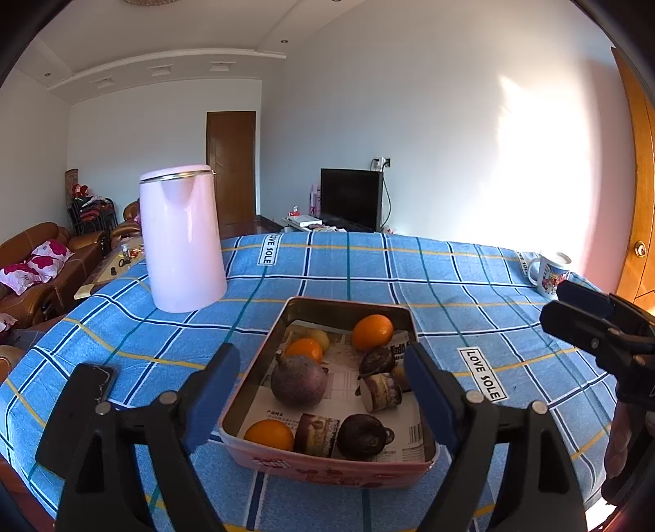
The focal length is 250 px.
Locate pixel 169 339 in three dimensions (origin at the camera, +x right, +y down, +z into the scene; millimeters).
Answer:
(-198, 78, 279)

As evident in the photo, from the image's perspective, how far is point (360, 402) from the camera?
8.46 inches

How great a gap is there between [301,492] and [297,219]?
2369 mm

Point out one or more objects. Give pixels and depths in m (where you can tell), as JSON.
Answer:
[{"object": "black phone", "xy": [90, 388]}, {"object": "purple round fruit", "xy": [298, 380], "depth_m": 0.192}, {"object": "pink tin tray", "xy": [327, 468], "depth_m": 0.125}, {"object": "tall pink kettle", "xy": [182, 242], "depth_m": 0.315}]

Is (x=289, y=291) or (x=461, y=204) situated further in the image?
(x=461, y=204)

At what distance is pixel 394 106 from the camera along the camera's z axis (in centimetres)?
144.0

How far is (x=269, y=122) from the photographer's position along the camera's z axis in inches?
134.16

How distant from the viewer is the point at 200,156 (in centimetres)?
343.9

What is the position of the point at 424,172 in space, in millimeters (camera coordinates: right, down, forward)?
(679, -702, 1424)

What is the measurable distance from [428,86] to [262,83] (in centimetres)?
365.9

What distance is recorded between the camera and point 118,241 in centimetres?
235.1

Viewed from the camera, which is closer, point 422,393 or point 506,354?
point 422,393

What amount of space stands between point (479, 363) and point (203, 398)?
0.304m

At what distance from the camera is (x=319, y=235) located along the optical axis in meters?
0.516

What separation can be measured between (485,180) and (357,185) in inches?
37.80

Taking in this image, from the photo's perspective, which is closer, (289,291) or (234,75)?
(289,291)

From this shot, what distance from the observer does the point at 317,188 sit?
2.434 metres

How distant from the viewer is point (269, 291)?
16.29 inches
